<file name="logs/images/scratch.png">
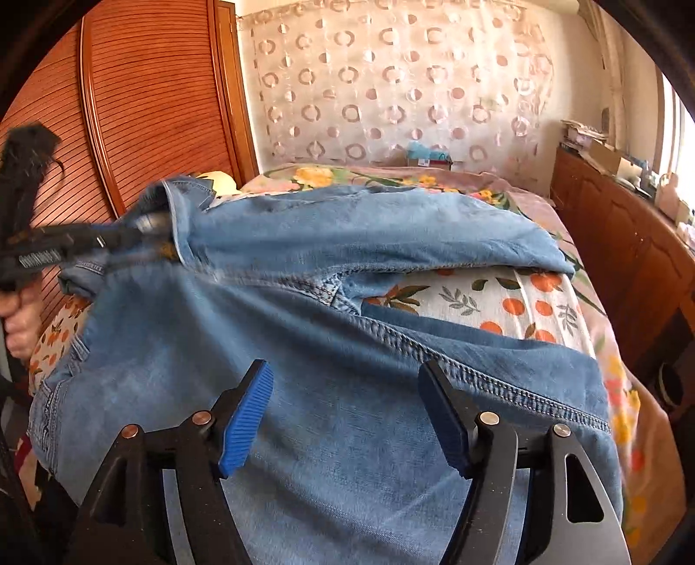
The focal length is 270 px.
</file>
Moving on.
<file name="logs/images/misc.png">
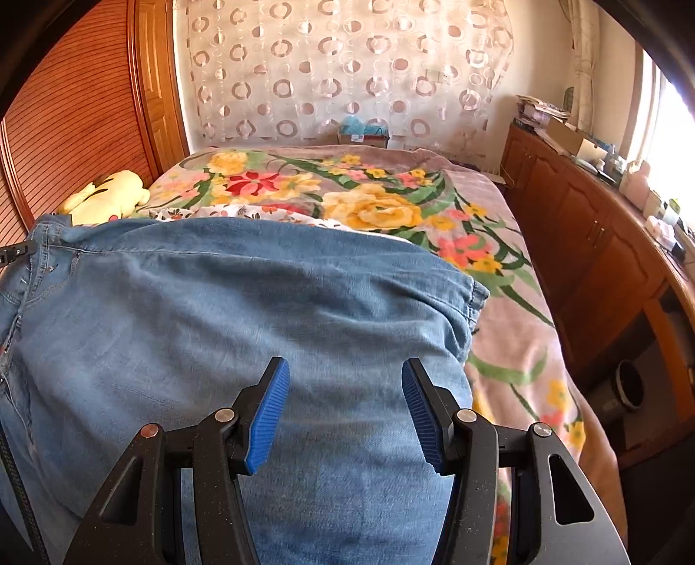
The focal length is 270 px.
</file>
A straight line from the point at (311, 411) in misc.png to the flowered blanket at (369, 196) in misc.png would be 75 cm long.
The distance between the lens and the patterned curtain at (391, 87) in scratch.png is 138 cm.
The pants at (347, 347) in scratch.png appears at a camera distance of 16 cm.
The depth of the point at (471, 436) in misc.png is 7 cm.
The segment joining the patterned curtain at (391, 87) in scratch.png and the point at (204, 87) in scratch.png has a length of 119 cm.
